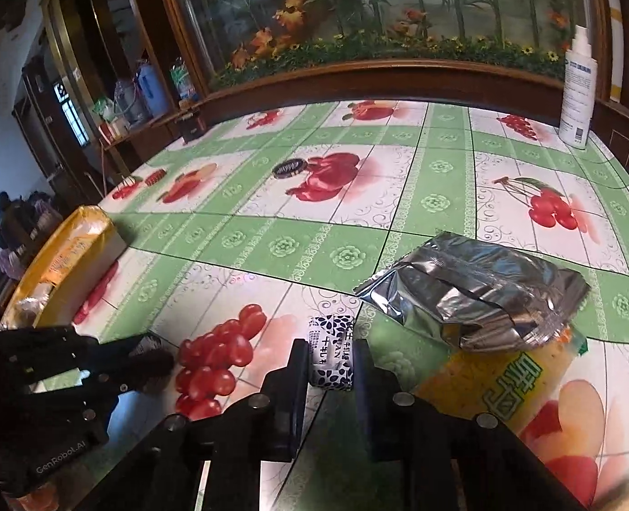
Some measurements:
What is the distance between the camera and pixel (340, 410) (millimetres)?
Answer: The camera is 114 millimeters from pixel (340, 410).
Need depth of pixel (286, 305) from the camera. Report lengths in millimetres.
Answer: 162 millimeters from the camera.
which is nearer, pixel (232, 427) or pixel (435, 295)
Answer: Pixel (232, 427).
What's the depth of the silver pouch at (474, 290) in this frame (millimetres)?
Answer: Its depth is about 99 millimeters.
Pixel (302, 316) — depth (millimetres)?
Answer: Estimated at 155 millimeters.
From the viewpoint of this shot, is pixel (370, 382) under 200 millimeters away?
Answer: yep
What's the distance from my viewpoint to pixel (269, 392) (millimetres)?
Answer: It's roughly 83 millimeters from the lens.
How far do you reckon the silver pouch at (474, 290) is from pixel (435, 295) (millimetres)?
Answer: 17 millimeters
